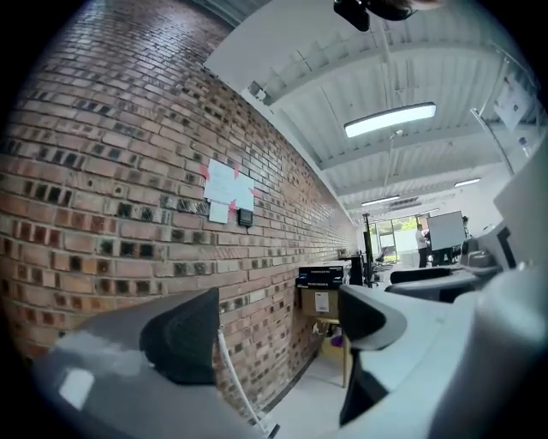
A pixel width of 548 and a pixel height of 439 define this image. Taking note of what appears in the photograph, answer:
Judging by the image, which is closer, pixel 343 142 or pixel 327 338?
pixel 327 338

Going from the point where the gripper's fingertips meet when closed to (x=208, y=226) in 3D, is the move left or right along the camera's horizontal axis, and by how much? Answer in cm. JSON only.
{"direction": "left", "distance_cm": 29.9}

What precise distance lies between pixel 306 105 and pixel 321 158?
3.702 ft

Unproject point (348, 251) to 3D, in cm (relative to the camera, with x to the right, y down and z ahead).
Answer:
(151.7, 60.5, 251.0)

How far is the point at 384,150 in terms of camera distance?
159.1cm

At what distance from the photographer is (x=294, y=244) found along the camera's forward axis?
1039 mm

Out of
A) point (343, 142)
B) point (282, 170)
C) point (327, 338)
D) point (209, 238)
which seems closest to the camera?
point (209, 238)

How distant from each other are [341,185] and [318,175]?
1562mm

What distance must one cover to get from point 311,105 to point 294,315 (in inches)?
87.61

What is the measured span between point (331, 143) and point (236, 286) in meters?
2.36

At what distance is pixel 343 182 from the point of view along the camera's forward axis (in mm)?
3023

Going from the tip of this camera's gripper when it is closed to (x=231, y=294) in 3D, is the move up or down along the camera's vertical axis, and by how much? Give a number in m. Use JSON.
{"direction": "down", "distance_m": 0.272}

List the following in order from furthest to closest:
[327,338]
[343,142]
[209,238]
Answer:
[343,142] > [327,338] > [209,238]

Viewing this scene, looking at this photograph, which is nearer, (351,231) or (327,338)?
(327,338)

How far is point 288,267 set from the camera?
0.92m

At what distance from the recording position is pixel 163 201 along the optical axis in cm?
37.8

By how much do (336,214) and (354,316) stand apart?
111.95 inches

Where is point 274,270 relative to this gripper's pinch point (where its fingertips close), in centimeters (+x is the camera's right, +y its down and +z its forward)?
(-2.5, 24.7, 68.2)

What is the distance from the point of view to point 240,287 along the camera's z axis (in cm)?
57.5

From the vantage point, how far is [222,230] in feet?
1.84

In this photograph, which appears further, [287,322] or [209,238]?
[287,322]

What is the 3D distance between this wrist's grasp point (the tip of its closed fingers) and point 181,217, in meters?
0.49

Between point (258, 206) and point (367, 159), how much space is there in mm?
2651

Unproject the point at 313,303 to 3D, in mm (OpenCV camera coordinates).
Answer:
(272, 596, 858)

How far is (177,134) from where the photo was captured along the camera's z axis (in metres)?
0.43

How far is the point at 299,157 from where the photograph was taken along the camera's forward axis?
1506 mm

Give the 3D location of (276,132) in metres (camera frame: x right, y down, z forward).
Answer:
(-0.002, -0.929, 1.170)
